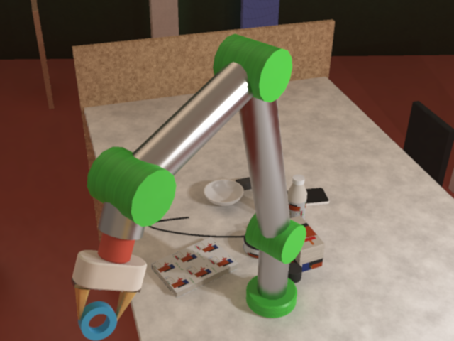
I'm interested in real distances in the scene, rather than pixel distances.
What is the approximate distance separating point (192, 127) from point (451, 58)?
4306 mm

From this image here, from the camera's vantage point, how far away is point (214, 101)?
35.31 inches

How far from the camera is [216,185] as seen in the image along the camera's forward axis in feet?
5.58

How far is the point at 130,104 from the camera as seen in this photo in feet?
7.02

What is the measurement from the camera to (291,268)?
1.41m

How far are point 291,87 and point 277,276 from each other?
113.4 centimetres

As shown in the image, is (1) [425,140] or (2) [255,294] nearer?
(2) [255,294]

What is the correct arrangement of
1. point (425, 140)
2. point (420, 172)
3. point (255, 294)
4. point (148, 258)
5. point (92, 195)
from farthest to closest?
point (425, 140) > point (420, 172) > point (148, 258) > point (255, 294) > point (92, 195)

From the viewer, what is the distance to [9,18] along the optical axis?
4425 millimetres

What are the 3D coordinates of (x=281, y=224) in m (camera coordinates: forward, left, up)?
(1.190, -0.108, -0.107)

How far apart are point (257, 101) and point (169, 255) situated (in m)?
0.61

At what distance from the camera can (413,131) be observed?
2.72m

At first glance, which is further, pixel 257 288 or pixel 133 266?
pixel 257 288

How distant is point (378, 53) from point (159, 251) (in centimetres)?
367.5

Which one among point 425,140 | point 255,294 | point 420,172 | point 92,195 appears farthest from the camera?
point 425,140

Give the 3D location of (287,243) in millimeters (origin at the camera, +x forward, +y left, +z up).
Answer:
(1203, -121, -145)

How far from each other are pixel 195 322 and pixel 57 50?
371.2 cm

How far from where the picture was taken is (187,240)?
1.53m

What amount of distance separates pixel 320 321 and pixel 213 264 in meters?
0.28

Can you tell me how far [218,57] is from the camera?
951mm

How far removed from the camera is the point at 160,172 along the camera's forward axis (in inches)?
32.68

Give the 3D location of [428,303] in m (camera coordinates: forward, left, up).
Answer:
(1.357, -0.452, -0.299)

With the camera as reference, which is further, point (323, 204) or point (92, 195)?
point (323, 204)
